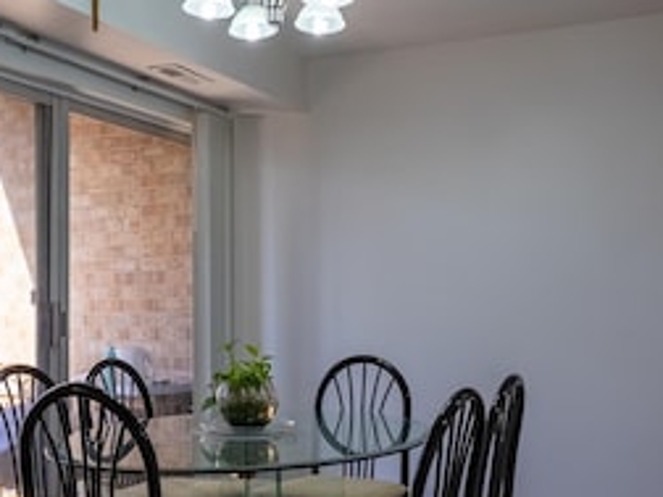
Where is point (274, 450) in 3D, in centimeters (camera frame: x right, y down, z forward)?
(-17, 60, 263)

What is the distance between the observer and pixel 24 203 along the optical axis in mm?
3795

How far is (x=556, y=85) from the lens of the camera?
14.8 ft

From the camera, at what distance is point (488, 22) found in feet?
14.5

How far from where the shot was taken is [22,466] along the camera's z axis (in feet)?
7.27

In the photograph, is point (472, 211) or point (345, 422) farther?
point (472, 211)

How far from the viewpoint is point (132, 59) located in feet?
12.7

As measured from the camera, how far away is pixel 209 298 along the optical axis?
4810 mm

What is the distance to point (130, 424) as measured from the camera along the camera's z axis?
6.70ft

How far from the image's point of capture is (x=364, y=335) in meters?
4.87

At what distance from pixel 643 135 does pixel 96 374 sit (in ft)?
8.87

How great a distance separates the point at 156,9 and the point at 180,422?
1.66 metres

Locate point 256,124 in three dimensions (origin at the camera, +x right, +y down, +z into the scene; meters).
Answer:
(-0.44, -0.70, 5.16)

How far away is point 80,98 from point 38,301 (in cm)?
96

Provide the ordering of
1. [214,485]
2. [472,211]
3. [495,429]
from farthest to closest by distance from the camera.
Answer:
[472,211] → [214,485] → [495,429]

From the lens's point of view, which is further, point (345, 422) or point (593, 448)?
point (593, 448)

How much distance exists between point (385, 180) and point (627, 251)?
126cm

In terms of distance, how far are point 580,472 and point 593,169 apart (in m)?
1.44

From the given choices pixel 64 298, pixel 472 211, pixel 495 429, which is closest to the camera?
pixel 495 429

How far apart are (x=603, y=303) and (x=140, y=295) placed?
2273 millimetres

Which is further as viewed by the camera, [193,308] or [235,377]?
[193,308]

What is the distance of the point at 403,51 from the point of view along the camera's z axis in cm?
483

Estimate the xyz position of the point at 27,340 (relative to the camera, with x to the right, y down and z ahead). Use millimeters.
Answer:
(-1305, 396, 3773)
